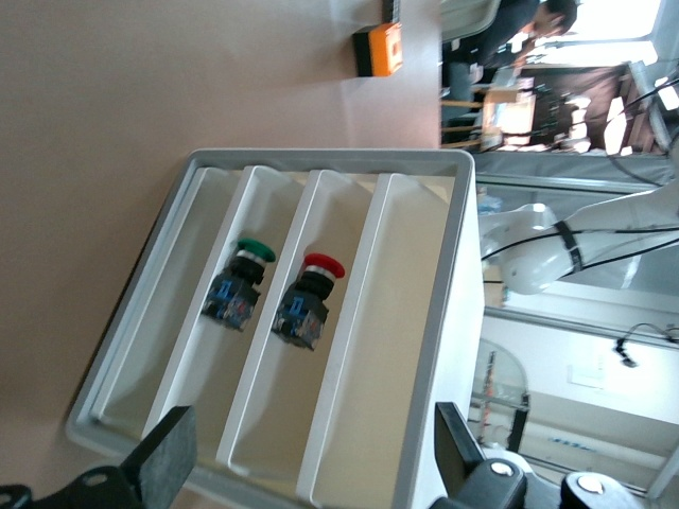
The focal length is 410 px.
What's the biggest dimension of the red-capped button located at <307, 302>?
0.08 m.

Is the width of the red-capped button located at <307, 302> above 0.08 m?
No.

